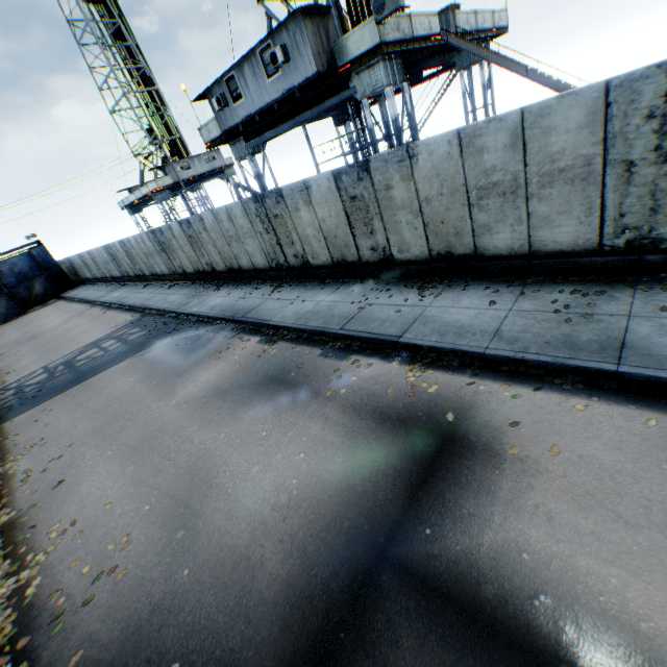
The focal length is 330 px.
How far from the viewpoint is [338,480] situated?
197 inches

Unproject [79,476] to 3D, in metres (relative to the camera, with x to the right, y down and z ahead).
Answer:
(-5.58, 3.15, 7.33)

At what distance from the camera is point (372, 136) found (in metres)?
13.4

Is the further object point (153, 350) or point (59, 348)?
point (59, 348)

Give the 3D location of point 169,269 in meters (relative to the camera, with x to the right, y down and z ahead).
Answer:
(-10.56, -4.12, 21.45)

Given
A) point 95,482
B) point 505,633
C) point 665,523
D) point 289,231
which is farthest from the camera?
point 289,231

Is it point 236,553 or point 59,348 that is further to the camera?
point 59,348

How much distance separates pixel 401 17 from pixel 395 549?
16.0 meters

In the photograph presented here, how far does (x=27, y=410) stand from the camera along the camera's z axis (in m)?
11.8

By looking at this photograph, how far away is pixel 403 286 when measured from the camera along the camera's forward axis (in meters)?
9.52

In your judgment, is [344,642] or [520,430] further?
[520,430]

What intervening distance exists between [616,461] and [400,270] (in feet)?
23.0

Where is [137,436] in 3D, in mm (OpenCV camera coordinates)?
(-4685, 2448, 7953)

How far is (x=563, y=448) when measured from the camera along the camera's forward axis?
430cm

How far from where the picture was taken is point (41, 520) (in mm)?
6520

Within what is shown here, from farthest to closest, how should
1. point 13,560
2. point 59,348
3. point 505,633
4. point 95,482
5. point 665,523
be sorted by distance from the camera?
point 59,348 > point 95,482 > point 13,560 > point 665,523 > point 505,633

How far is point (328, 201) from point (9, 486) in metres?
11.0

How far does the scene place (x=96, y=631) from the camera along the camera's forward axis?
14.1ft

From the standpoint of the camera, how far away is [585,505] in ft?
12.1

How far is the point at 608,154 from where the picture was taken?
19.0ft

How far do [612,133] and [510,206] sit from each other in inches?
75.3

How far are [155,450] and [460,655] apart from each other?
6522 mm

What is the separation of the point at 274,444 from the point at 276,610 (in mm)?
2613
